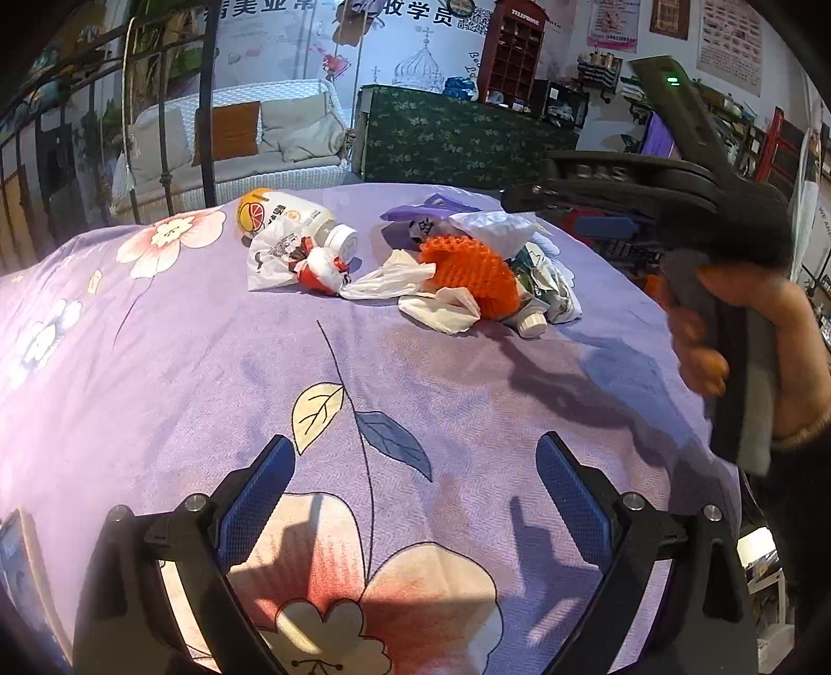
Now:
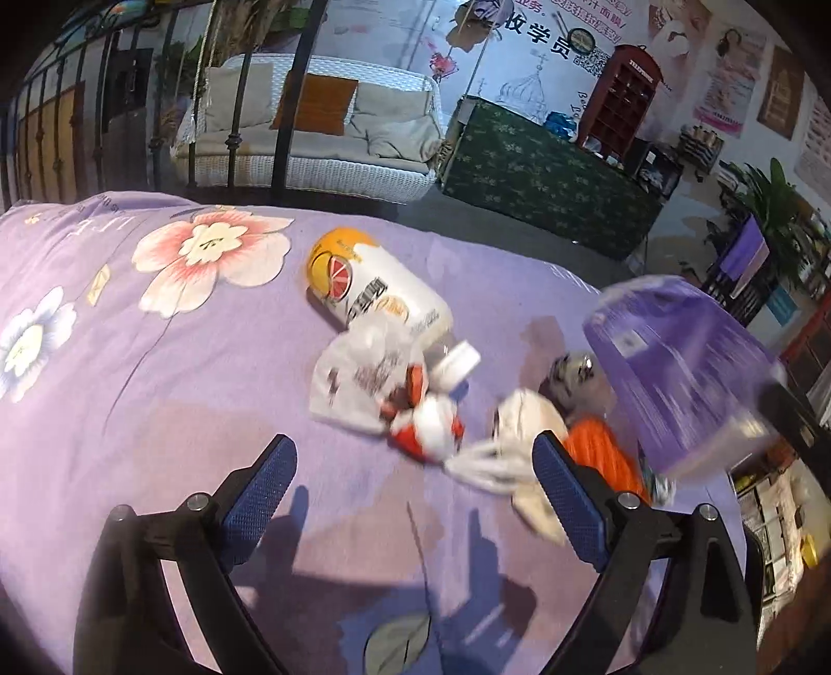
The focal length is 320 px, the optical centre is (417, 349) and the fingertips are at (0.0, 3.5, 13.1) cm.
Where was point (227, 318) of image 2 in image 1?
[191, 264]
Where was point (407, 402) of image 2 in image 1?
[303, 255]
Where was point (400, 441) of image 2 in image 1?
[303, 278]
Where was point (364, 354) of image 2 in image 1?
[272, 237]
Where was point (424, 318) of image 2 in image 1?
[310, 215]
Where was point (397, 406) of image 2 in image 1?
[297, 259]
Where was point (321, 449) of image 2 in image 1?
[256, 305]
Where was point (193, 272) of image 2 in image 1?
[163, 248]
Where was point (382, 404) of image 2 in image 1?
[288, 260]
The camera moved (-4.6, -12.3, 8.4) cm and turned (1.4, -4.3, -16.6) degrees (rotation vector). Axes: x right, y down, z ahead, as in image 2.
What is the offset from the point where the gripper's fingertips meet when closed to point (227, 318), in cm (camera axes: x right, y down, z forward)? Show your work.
In image 1: (191, 264)
Lens distortion: too large to triangulate
Estimated depth ≈ 20.2 cm
Right of the camera ≈ -13.8 cm
Down from the camera ≈ -2.2 cm
From the fingertips = (right, down, depth) - fingertips = (-13.8, -2.2, 20.2) - (0.0, 3.5, 13.1) = (-13.8, -5.7, 7.1) cm
Between the fingers? no
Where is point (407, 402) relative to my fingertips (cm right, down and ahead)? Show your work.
In image 1: (303, 255)
Lens distortion: too large to triangulate
Estimated depth ≈ 17.5 cm
Right of the camera = (x - centre x) × depth / focal length = (407 - 417) × 17.5 / 320 = -0.5 cm
Down from the camera = (y - centre y) × depth / focal length = (402 - 349) × 17.5 / 320 = 2.9 cm
From the fingertips = (right, down, depth) - fingertips = (-0.5, 2.9, 17.5) - (0.0, 3.5, 13.1) = (-0.5, -0.6, 4.4) cm
Between the fingers? no
